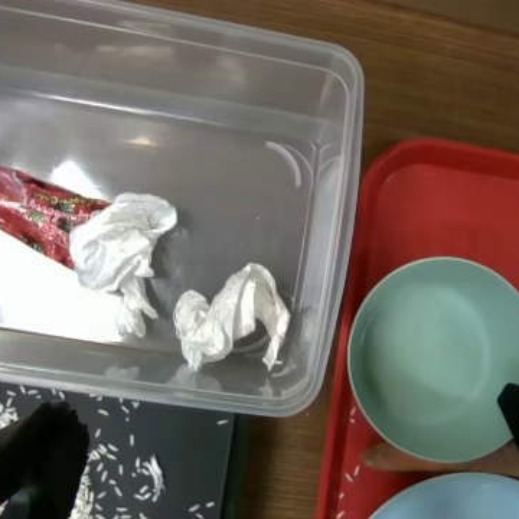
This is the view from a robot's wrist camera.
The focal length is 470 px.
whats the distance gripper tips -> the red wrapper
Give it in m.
0.273 m.
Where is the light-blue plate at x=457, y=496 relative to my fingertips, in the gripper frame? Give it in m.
Right by 0.097 m, then down by 0.199 m, then forward by 0.134 m.
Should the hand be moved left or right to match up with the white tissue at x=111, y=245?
Left.
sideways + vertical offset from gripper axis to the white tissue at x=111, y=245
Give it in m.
Left by 0.120 m, then down by 0.044 m.
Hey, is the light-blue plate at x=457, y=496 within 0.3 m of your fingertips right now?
Yep.
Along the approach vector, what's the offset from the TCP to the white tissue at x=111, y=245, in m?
0.188 m.
